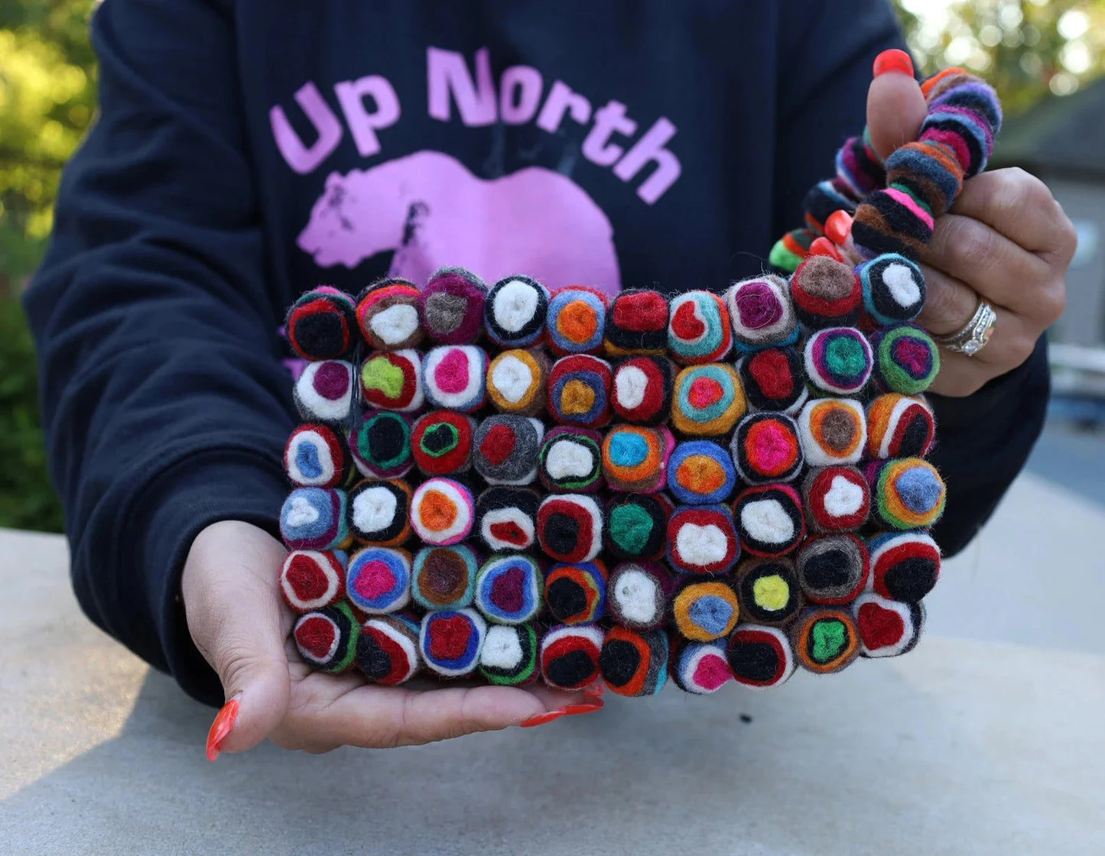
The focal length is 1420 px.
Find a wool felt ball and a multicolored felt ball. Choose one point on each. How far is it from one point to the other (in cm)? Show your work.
Wool felt ball: at (707, 400), depth ≈ 48.4 cm
Multicolored felt ball: at (453, 306), depth ≈ 48.8 cm
Difference across the image ≈ 9.3 cm
Depth difference = 48.8 - 48.4 = 0.4 cm
Total distance = √(difference across the image² + depth difference²) = √(9.3² + 0.4²) = 9.3 cm
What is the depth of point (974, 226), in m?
0.51
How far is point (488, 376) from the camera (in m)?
0.49
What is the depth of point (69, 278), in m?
0.64
